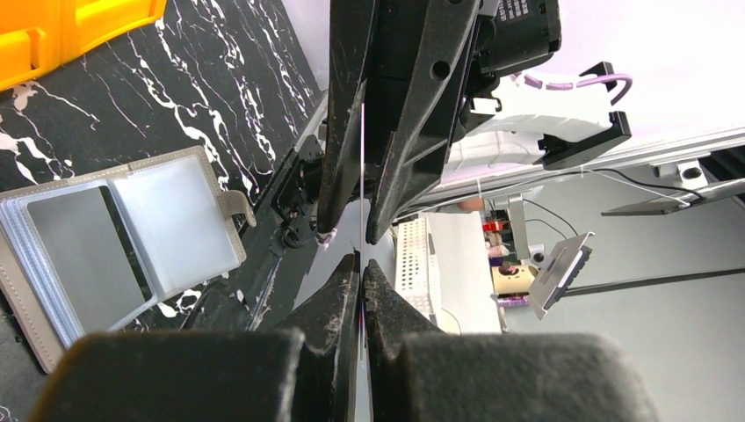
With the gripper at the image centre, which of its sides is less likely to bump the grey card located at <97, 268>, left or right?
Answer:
right
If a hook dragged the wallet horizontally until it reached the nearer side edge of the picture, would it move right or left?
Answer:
left
